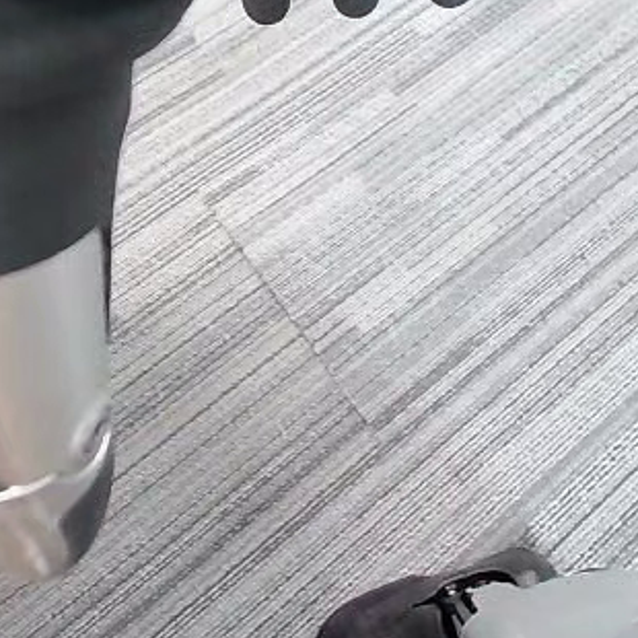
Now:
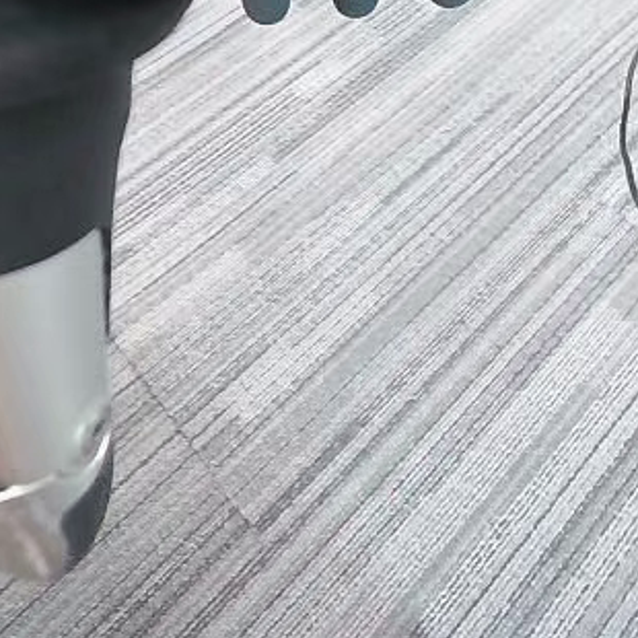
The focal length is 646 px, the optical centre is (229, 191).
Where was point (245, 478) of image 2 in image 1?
[362, 381]
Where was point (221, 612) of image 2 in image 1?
[339, 495]
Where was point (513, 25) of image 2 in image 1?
out of view
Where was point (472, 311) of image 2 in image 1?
[594, 247]
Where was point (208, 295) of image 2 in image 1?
[328, 216]
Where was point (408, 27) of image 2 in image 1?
out of view
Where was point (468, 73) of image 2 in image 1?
[602, 10]
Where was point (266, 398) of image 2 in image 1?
[383, 312]
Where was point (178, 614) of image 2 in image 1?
[300, 492]
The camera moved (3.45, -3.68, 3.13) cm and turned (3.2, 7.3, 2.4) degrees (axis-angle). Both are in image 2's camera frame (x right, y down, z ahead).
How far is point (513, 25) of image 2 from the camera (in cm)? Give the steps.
Same point in image 1: out of view, so can't triangulate
Estimated depth ~ 76.1 cm
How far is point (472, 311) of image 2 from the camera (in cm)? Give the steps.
Same point in image 1: (594, 247)
Lens distortion: small
Without the rotation = (594, 247) rotated by (-3.2, -7.3, -2.4) degrees = (496, 266)
Parallax in y = 266 - 311 = -45 px
Pixels from centre = 266 - 191 = 75 px
Depth = (focal length * move down - pixels from centre * move ahead) / parallax = (646 * (-3.68) - 75 * 3.13) / (-45) = (-2377.28 - 234.75) / (-45) = -2612.03 / (-45) = 58.0 cm
